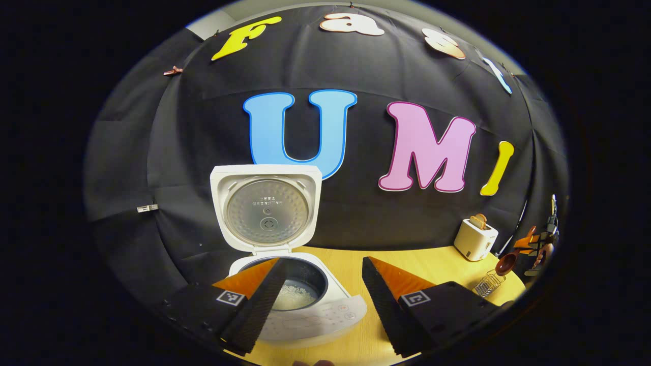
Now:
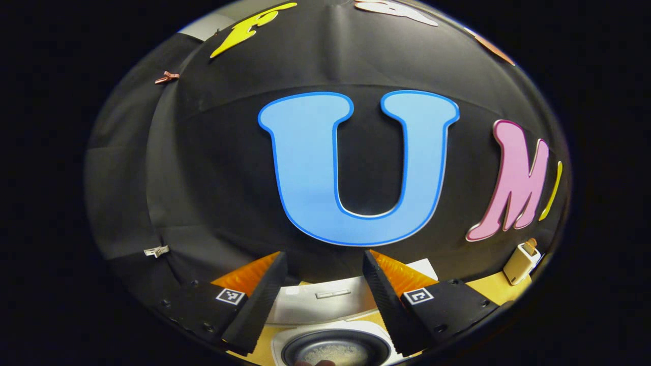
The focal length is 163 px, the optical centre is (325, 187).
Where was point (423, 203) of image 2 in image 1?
[334, 153]
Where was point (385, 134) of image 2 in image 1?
[310, 113]
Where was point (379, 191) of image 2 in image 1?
[306, 145]
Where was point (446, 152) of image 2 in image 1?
[348, 122]
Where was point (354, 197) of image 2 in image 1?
[292, 150]
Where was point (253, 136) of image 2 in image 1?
[238, 116]
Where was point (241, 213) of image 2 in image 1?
hidden
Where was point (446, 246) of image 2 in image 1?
[366, 191]
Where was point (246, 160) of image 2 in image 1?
[233, 130]
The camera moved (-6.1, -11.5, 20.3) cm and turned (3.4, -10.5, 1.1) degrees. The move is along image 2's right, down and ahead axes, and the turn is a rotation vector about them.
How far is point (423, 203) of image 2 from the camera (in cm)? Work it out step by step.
Same point in image 1: (334, 153)
Lens distortion: too large to triangulate
Depth by eye ≈ 24.3 cm
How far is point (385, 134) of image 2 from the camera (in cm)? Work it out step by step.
Same point in image 1: (310, 113)
Lens distortion: too large to triangulate
Depth by eye ≈ 22.4 cm
